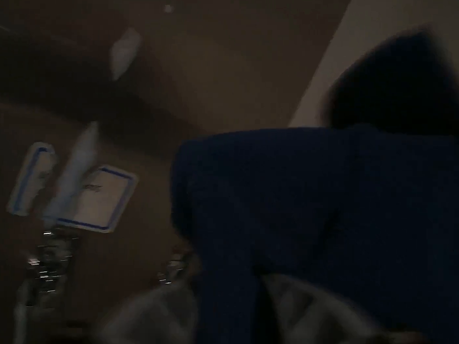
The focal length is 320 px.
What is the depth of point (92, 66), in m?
0.212
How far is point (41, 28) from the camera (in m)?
0.183
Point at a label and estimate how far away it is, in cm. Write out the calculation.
Pixel: (103, 197)
Endpoints: (80, 191), (122, 212)
Size in pixels = √((122 - 80)² + (212 - 191)²) = 47 px
True size ≈ 4.0 cm
Depth = focal length × true size / size in pixels = 320 × 4.0 / 47 = 27.2 cm
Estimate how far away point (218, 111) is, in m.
0.287
